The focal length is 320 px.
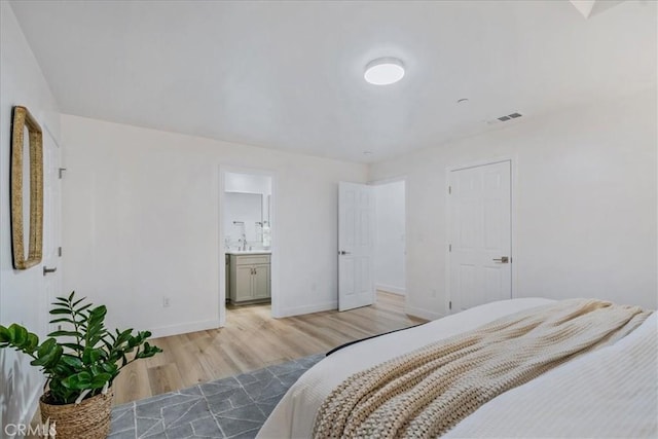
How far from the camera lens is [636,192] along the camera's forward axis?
2680 millimetres

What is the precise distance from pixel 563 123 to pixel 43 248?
4.62 metres

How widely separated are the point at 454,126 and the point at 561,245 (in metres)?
1.60

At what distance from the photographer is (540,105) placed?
117 inches

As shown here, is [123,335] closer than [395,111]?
Yes

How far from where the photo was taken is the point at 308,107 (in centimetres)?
302

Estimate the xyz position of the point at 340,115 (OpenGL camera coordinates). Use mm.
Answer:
(119, 1044, -3230)

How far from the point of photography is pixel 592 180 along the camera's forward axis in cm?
293

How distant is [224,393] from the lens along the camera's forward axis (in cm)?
237

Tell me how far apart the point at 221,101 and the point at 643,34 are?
118 inches

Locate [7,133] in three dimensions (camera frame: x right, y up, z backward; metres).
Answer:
(-1.69, 0.46, -1.70)

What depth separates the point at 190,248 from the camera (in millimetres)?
3879

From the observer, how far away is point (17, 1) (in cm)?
165

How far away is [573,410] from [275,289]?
13.1 feet

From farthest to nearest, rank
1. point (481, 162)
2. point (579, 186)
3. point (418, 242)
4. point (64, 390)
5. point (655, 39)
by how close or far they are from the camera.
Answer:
point (418, 242), point (481, 162), point (579, 186), point (655, 39), point (64, 390)

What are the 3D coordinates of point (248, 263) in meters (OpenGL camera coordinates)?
(-1.31, -0.72, -5.22)

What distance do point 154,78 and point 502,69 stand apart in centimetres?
260

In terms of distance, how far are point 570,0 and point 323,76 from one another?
150 centimetres

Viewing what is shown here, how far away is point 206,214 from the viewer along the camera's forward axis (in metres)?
3.98

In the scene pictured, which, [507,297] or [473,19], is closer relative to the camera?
[473,19]

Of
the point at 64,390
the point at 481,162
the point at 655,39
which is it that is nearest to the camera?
the point at 64,390

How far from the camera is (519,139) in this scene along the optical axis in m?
3.46

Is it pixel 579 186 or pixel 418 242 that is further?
pixel 418 242
